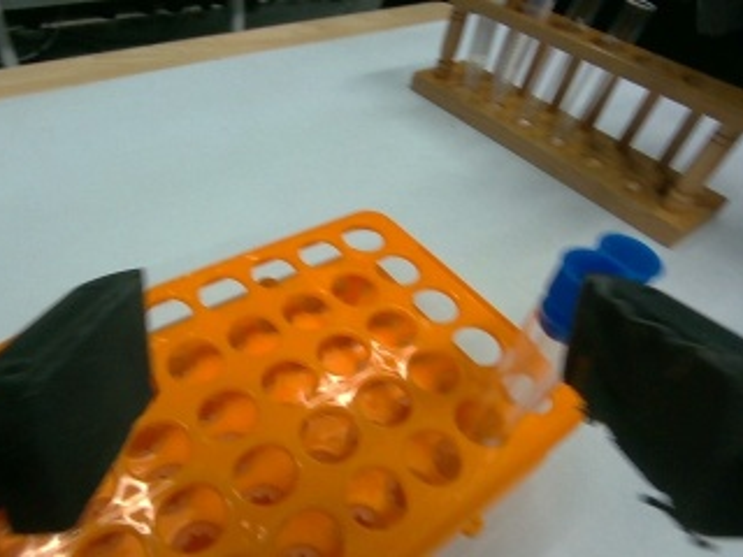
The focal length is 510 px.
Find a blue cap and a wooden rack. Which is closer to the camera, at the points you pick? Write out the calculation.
Blue cap: pixel (623, 258), depth ≈ 12.4 cm
Wooden rack: pixel (660, 198), depth ≈ 32.9 cm
Depths: 12.4 < 32.9
Answer: blue cap
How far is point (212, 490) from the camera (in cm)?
14.0
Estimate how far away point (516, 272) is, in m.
0.287
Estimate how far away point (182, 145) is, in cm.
34.6
